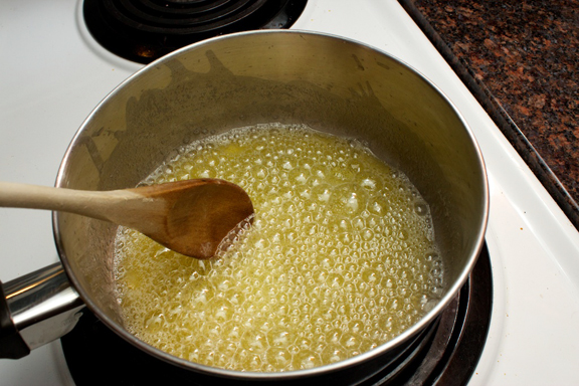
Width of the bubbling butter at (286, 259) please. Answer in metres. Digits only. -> 0.153
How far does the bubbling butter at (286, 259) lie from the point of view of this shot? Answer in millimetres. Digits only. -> 333
